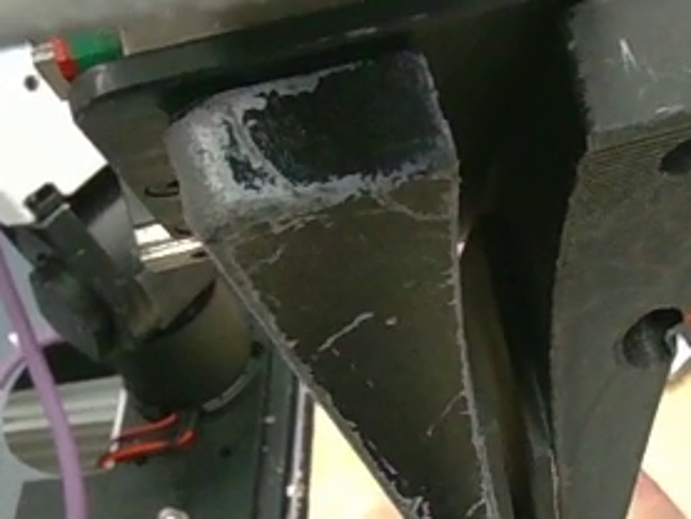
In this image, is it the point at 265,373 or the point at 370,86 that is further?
the point at 265,373

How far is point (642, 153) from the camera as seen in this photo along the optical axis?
9.2 centimetres

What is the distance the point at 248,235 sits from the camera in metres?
0.088

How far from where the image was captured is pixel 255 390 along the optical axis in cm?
51.5

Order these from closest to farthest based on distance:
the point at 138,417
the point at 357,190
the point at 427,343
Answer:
the point at 357,190 < the point at 427,343 < the point at 138,417

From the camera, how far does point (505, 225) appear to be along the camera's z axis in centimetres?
11.5

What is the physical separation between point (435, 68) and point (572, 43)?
1.2 centimetres

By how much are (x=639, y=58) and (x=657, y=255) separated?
0.085 feet

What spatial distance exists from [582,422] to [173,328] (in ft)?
1.204

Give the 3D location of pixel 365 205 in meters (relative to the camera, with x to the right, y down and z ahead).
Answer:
(0.002, -0.004, 0.089)

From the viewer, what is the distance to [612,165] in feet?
0.305

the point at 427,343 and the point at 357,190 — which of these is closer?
the point at 357,190

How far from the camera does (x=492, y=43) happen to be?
3.69 inches

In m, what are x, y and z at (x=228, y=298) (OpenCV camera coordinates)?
(-0.052, 0.018, 0.497)

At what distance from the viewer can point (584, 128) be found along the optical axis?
90 millimetres

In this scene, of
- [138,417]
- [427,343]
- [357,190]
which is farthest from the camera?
[138,417]

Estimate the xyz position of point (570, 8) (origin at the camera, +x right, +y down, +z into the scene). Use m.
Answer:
(0.019, -0.020, 0.091)

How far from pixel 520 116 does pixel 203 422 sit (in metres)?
0.425

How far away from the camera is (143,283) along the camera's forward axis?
437 millimetres

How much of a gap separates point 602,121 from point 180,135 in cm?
3.4

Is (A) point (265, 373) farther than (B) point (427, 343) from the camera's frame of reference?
Yes

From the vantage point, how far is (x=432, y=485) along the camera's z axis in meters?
0.126

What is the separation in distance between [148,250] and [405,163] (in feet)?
1.146
